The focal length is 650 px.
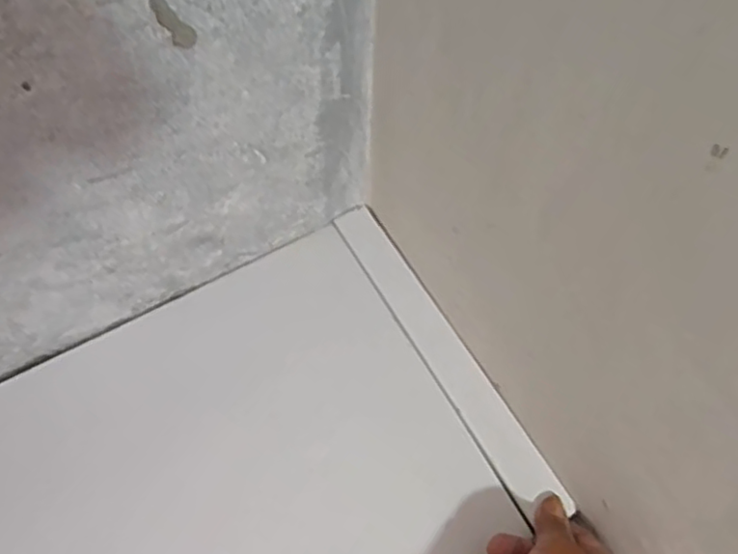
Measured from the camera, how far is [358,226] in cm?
56.6

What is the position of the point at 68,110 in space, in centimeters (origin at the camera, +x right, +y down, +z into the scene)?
(-15.4, -8.5, 33.4)

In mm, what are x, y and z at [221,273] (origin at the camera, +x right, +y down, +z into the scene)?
(-122, -3, 543)

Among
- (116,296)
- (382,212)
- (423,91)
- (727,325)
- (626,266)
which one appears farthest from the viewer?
(382,212)

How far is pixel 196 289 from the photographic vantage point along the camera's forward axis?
1.770 feet

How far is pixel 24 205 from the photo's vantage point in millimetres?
369

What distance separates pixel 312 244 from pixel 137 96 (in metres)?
0.236

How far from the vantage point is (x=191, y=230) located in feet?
1.551

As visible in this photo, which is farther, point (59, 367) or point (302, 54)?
point (59, 367)

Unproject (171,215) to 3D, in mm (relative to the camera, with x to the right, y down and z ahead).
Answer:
(-135, -42, 447)

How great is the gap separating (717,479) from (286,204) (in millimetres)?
343

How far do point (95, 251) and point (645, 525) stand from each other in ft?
1.280

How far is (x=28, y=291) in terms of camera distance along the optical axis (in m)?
0.436

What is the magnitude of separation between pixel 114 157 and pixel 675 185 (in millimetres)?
295

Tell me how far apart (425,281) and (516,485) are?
6.62 inches

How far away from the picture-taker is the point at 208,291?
1.778 feet

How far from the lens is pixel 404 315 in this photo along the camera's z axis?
1.757 ft

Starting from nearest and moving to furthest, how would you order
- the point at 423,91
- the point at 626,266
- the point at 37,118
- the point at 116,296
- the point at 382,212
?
the point at 626,266 → the point at 37,118 → the point at 423,91 → the point at 116,296 → the point at 382,212

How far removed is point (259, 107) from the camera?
403mm

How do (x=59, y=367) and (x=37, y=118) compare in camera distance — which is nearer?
(x=37, y=118)

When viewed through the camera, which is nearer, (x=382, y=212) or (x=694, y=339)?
(x=694, y=339)

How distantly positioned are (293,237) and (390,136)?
0.144 m

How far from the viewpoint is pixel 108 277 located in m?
0.472
